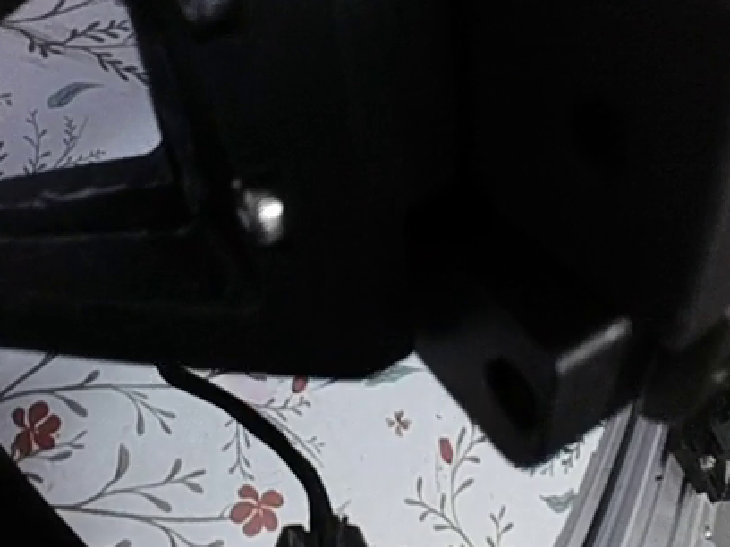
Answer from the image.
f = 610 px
**Does the point at <172, 501> appear closer to the camera than the point at <84, 149> in this picture? Answer yes or no.**
yes

**How far away does the point at <292, 54> sit from the point where this was shot?**
~1.7 in

**Tell me the distance between the camera and the point at <192, 401>.**
~7.3 in

**Give me the depth of the point at <129, 467>.**
~6.5 in

**Find out if the point at <405, 49> is farther than 0.8 in from the camera
Answer yes or no.**
yes

